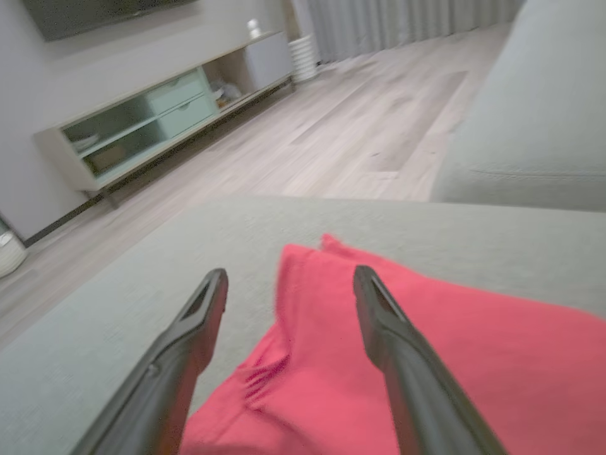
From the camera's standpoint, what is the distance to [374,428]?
0.389 ft

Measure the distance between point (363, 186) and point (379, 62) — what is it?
2202 millimetres

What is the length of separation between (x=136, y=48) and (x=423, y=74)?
1887 mm

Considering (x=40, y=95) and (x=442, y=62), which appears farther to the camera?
(x=442, y=62)

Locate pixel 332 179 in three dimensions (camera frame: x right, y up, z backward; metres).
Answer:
(0.113, 0.188, -1.250)

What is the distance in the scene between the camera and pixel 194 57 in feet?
7.920

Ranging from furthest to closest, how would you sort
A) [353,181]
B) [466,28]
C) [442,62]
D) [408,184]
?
[466,28], [442,62], [353,181], [408,184]

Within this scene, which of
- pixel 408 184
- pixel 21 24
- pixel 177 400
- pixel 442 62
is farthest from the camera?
pixel 442 62

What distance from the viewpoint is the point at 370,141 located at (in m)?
1.445

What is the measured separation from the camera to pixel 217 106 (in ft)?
7.688

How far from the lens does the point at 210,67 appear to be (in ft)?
8.143

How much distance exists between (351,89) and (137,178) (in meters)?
1.652

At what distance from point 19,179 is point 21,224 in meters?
0.252

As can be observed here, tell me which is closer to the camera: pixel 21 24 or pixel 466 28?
pixel 21 24

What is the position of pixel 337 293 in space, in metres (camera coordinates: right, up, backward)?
(0.017, -0.033, -0.153)

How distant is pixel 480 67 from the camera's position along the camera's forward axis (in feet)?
6.173

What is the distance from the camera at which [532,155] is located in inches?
14.73

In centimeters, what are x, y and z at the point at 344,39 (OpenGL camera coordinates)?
(43.8, 198.0, -345.3)

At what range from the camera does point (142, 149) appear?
1.970 m

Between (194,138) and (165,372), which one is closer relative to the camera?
(165,372)

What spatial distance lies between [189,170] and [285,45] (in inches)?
58.40

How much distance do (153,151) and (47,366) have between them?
1.850 metres

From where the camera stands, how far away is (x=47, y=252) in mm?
1554
